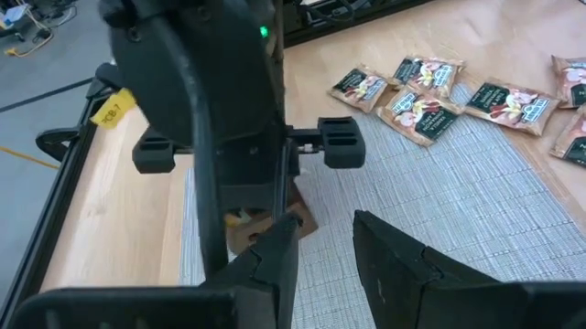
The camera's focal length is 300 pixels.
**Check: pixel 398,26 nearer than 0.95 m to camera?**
Yes

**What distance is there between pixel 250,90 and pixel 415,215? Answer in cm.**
21.5 cm

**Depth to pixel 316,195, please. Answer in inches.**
12.5 in

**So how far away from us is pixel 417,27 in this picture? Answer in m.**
0.422 m

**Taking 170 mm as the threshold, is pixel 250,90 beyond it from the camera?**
No

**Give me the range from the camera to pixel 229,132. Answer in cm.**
13.3 cm

